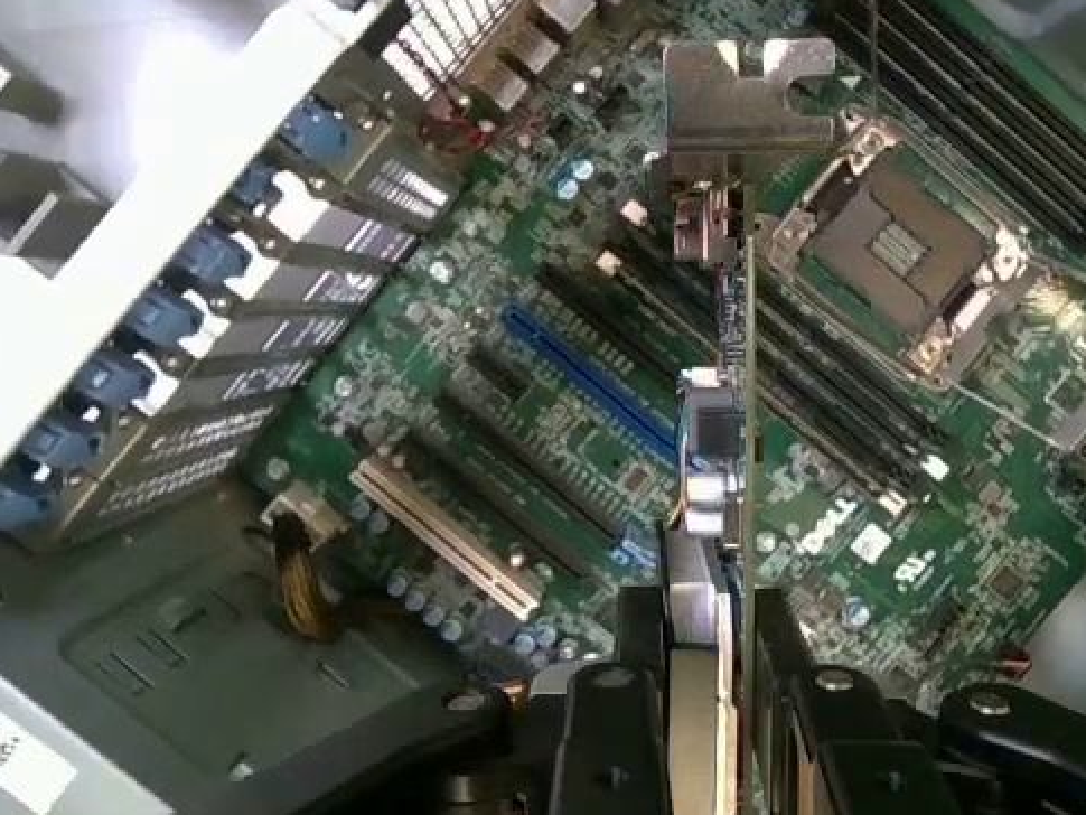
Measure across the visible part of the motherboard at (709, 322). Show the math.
Physical span ≈ 28.6 cm
Edges: (485, 150), (1065, 594)
Apparent span = √((1065 − 485)² + (594 − 150)²) = 730 px
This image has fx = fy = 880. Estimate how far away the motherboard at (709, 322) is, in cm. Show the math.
Depth = focal length × physical span / apparent span = 880 × 28.6 / 730 = 34.5 cm
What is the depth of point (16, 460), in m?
0.22
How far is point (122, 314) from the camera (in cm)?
19.0
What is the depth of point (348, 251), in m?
0.28
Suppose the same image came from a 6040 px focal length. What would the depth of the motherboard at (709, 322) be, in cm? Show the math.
Depth = focal length × physical span / apparent span = 6040 × 28.6 / 730 = 236.6 cm
